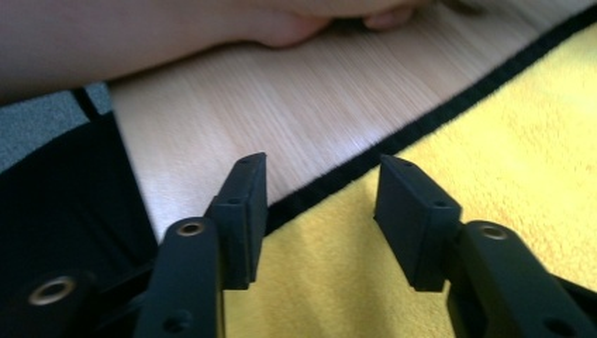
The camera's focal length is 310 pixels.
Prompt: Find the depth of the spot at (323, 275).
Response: 12.3 cm

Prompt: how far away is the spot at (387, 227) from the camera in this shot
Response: 9.7 cm

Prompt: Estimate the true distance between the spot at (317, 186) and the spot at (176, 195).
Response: 6.0 cm

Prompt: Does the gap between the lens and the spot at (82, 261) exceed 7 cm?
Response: yep

